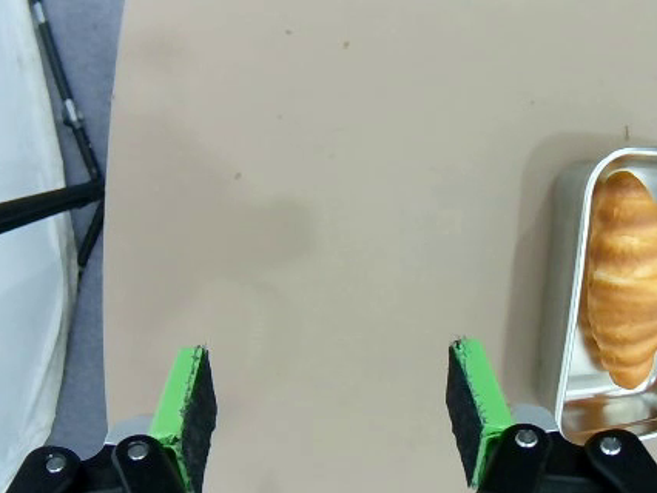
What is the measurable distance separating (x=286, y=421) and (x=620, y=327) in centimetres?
21.9

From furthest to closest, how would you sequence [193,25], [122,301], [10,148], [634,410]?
1. [10,148]
2. [634,410]
3. [122,301]
4. [193,25]

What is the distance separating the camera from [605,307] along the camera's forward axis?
317 millimetres

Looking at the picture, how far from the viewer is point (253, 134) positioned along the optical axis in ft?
1.019

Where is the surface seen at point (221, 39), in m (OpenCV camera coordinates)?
(-0.062, -0.117, 0.299)

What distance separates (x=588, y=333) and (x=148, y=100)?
31.8cm

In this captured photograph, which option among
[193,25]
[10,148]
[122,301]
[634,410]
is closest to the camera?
[193,25]

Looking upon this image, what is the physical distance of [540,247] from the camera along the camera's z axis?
0.338 metres

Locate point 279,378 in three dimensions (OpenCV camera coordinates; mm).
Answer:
(-30, 81, 339)

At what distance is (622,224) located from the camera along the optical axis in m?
0.301

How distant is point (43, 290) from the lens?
3.616ft

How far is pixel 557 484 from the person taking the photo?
0.097 meters

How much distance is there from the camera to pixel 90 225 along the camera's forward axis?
122.4 cm

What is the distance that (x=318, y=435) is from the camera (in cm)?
34.8

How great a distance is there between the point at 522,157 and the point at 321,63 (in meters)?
0.134

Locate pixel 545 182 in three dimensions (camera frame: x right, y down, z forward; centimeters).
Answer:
(13.5, -3.9, 33.0)

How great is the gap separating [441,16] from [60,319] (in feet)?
3.850

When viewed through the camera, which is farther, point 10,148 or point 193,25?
point 10,148

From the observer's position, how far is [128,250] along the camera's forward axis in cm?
31.7

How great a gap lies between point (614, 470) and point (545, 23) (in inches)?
11.70

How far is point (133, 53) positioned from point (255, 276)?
0.488 ft

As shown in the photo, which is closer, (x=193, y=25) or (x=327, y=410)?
(x=193, y=25)

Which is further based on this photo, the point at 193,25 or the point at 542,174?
the point at 542,174
